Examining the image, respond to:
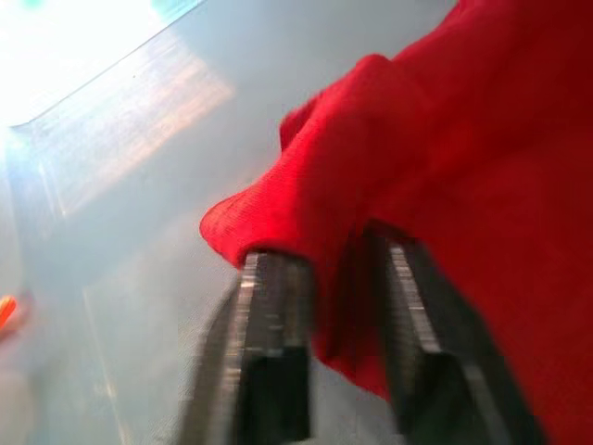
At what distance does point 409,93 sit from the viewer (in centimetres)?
10.5

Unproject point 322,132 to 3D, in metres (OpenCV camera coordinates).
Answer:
(0.006, -0.021, 0.086)

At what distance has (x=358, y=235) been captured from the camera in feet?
0.293

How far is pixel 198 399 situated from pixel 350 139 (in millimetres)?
64

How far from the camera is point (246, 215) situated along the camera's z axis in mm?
79

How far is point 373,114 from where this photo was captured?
9.4cm

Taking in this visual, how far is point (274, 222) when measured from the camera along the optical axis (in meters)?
0.073

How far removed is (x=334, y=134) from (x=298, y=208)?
0.075 feet

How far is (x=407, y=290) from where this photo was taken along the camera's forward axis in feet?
0.218

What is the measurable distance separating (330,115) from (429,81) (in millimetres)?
42

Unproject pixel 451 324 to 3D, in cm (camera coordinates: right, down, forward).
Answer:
(2.6, 1.8, 6.1)

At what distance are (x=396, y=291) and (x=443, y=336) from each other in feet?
0.041

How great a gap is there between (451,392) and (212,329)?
41mm

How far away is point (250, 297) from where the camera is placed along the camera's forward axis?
0.064m

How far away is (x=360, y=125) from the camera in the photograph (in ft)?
0.298

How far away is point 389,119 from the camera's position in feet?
0.324

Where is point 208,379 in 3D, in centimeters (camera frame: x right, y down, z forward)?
(-1.4, 2.5, 5.8)
